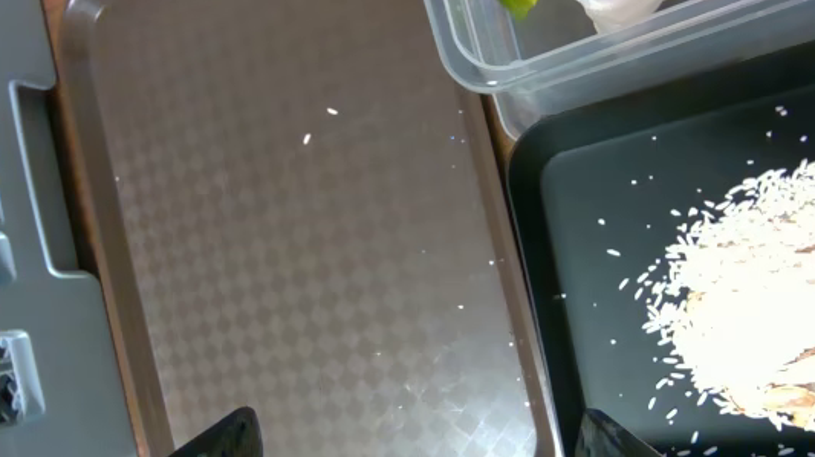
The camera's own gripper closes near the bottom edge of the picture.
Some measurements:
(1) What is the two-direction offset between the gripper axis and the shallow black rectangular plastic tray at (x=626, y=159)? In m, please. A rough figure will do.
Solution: right: 0.10 m; up: 0.02 m
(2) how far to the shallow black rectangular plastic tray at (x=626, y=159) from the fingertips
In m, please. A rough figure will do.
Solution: 0.20 m
